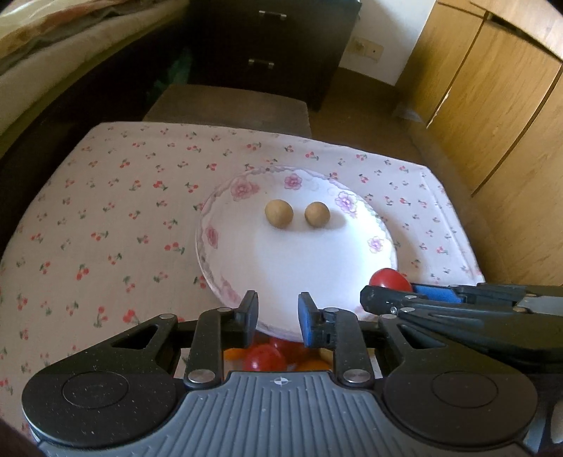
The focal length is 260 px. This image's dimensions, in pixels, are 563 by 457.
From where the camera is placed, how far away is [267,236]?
25.3 cm

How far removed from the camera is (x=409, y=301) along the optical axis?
13.2cm

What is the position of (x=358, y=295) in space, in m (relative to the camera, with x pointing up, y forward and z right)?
(-0.052, 0.227, 0.070)

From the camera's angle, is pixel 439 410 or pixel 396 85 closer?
pixel 439 410

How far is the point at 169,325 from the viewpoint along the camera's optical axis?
0.086 metres

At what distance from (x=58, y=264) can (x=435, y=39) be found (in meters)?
1.440

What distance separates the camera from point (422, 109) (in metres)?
0.962

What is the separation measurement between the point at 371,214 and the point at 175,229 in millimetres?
200

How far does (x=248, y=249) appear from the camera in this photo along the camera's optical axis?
24.0cm

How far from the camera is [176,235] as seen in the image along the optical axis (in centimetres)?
23.7

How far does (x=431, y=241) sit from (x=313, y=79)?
0.809 metres

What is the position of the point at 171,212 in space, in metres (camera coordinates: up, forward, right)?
(0.027, 0.252, -0.112)

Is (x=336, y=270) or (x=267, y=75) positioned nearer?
(x=336, y=270)

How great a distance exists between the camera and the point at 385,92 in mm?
1191

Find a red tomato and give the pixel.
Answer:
(265, 357)

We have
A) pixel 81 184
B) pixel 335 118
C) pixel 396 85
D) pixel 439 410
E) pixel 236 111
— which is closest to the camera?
pixel 439 410

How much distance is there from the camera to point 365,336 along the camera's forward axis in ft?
0.300

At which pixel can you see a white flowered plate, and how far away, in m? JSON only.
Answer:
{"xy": [246, 267], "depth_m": 0.228}

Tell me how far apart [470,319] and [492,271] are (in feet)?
2.498
